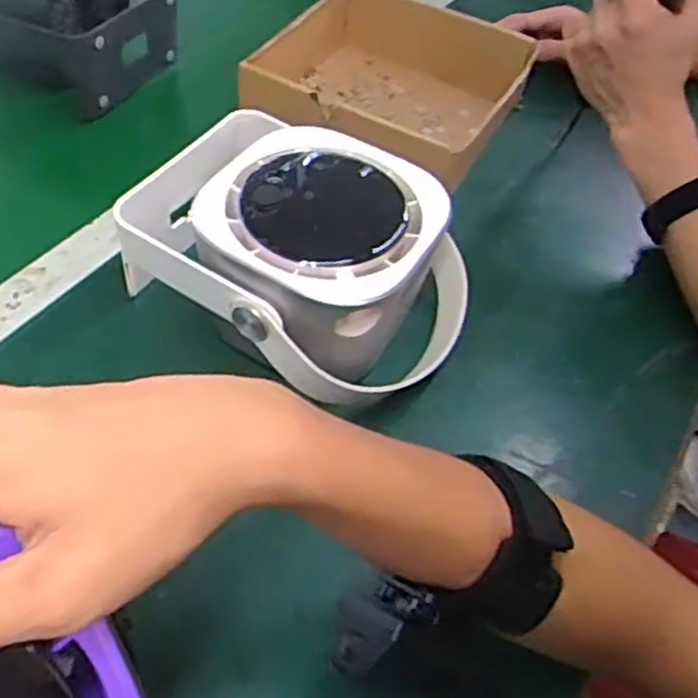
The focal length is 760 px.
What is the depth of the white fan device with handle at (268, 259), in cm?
51.1
